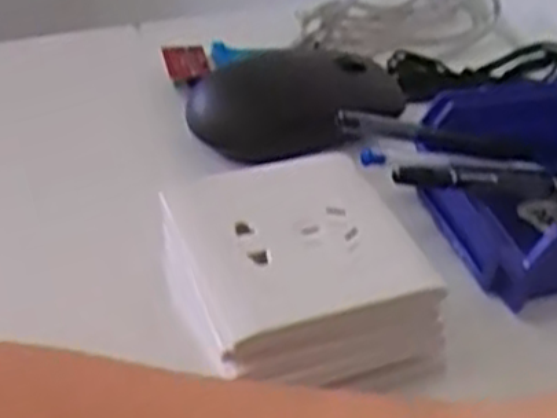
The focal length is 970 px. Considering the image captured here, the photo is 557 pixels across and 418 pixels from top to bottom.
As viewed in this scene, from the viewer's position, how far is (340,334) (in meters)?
0.351

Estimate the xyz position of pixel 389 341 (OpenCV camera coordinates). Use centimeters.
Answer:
(4.2, 5.0, 36.5)

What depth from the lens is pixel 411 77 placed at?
0.531 m

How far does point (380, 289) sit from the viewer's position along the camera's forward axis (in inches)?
13.72

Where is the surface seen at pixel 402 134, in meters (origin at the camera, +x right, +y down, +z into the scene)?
(0.056, -0.034, 0.439)

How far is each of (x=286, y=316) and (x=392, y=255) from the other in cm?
5.0

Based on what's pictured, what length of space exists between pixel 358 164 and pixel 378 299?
0.080m

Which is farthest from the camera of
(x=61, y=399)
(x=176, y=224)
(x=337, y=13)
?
(x=337, y=13)

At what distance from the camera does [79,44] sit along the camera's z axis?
562mm

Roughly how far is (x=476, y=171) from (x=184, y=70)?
16.8 cm

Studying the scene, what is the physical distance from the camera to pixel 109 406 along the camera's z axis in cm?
26.7

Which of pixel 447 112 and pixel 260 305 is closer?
pixel 260 305

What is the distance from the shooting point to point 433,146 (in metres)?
0.444

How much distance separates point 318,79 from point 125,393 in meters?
0.244

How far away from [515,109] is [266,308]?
17.6 centimetres

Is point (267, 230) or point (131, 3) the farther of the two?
point (131, 3)

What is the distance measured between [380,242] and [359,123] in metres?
0.073

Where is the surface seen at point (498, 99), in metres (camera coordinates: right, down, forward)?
(0.102, -0.051, 0.450)

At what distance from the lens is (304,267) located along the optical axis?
1.178ft

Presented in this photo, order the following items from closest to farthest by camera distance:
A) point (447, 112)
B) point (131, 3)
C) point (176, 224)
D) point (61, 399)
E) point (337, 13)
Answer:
point (61, 399) < point (176, 224) < point (447, 112) < point (337, 13) < point (131, 3)

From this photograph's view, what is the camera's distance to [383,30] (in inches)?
22.74

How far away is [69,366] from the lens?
280mm
